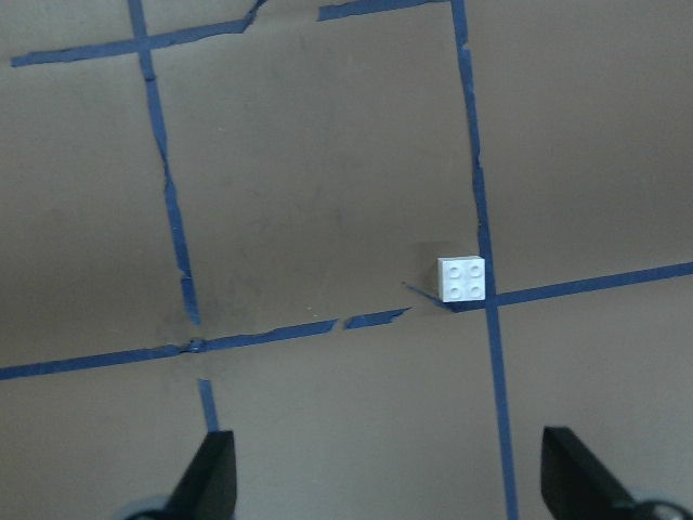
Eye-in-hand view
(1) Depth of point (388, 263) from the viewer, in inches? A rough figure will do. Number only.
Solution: 16
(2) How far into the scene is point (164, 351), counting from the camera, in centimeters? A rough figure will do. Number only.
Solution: 41
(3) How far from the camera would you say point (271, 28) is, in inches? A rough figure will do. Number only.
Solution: 15
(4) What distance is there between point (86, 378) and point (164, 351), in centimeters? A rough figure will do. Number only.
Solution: 7
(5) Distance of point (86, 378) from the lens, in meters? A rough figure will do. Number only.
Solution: 0.41
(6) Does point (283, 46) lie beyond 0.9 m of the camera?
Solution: nope
